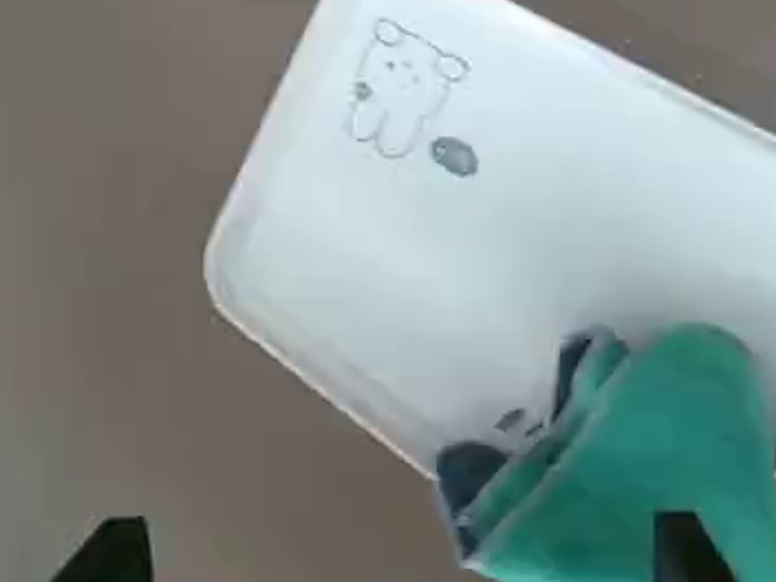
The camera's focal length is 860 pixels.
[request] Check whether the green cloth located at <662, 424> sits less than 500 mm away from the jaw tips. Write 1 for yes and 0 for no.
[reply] 1
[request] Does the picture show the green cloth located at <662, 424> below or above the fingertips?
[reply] above
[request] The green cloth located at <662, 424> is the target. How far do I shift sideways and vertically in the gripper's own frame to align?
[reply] right: 92 mm / down: 51 mm
